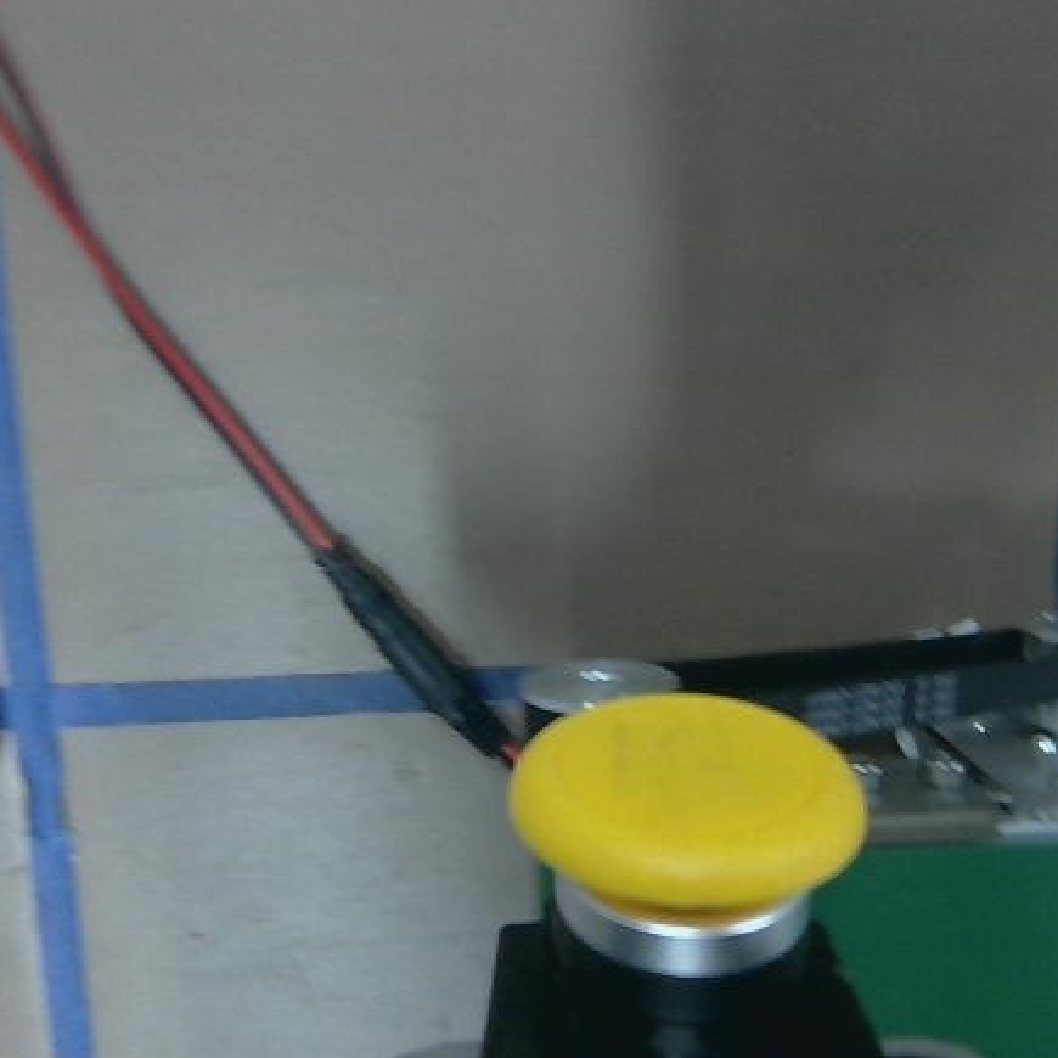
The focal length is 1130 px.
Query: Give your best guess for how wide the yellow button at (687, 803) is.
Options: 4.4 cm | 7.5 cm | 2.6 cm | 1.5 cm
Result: 4.4 cm
